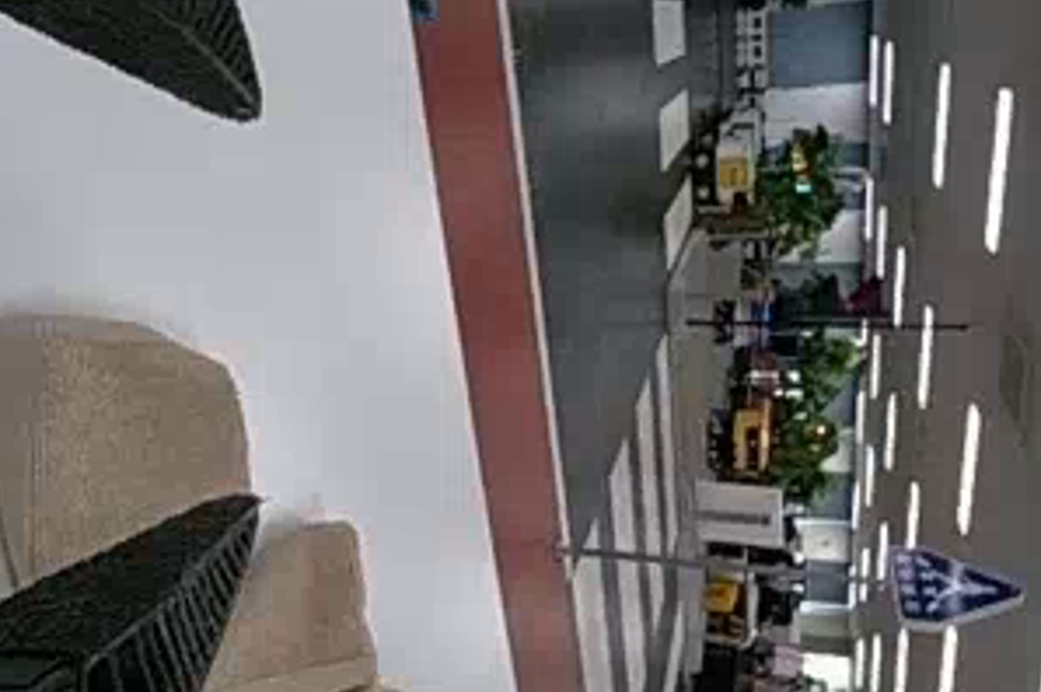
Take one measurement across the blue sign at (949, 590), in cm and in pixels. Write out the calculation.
Actual size ≈ 48.9 cm
Edges: (896, 590), (1021, 590)
Apparent size = 1021 − 896 = 125 px
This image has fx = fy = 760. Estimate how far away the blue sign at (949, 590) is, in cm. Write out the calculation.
Depth = focal length × actual size ÷ apparent size = 760 × 48.9 ÷ 125 = 297.3 cm
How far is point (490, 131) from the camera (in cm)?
290.5
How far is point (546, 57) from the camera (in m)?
3.59
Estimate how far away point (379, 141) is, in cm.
56.0
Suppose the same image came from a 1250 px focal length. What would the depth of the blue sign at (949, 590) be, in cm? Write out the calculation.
Depth = focal length × actual size ÷ apparent size = 1250 × 48.9 ÷ 125 = 489.0 cm
